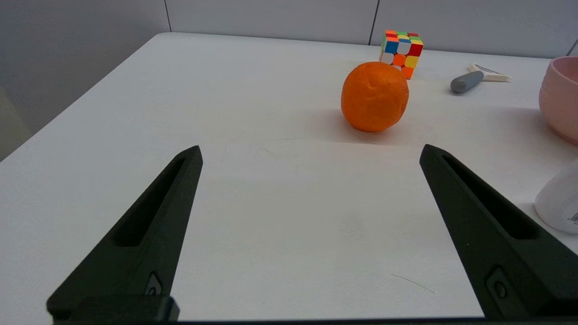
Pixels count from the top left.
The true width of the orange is seven centimetres.
